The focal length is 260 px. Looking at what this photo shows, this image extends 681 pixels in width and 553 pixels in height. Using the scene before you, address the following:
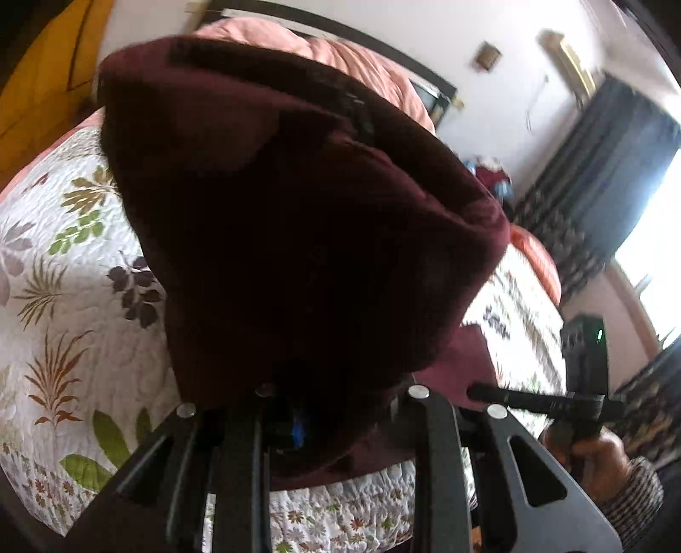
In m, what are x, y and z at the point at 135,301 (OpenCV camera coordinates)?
(-0.200, 0.021, 0.195)

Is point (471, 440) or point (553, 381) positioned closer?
point (471, 440)

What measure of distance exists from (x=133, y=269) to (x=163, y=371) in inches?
4.68

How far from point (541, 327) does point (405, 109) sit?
1.274 m

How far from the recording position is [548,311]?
70.1 cm

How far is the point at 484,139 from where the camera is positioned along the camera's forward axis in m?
1.927

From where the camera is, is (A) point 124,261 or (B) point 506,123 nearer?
(A) point 124,261

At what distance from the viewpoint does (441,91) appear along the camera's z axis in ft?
5.018

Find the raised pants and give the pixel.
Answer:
[297,212]

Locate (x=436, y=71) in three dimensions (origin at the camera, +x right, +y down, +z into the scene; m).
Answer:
(0.703, -1.574, 1.410)

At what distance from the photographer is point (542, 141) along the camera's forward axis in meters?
1.918

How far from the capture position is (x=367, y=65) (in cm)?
100.9

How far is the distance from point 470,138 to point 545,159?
1203 mm

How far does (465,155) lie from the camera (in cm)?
204.6

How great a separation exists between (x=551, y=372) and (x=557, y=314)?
1.509 ft

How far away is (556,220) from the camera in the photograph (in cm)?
199.4

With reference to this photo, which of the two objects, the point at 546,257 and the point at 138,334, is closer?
the point at 138,334

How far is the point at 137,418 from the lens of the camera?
13.6cm
